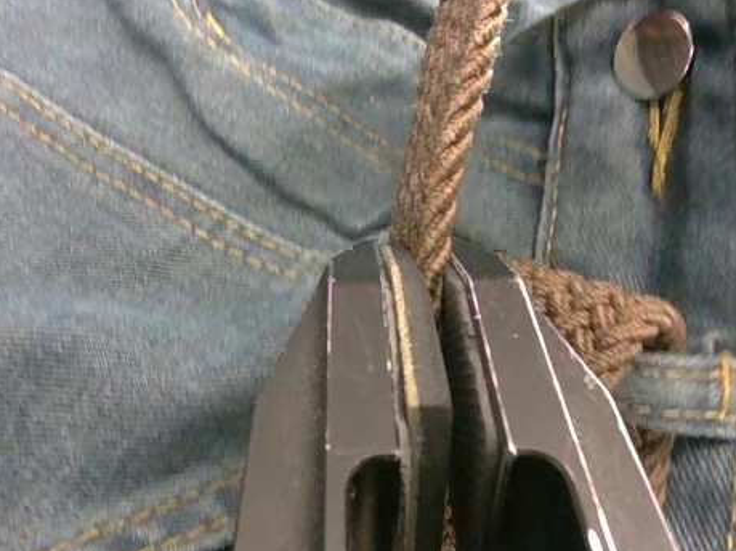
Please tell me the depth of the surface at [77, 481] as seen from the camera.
0.107 m

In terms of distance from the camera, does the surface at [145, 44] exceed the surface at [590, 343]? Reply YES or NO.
YES

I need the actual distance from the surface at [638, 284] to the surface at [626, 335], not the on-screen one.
0.023 m

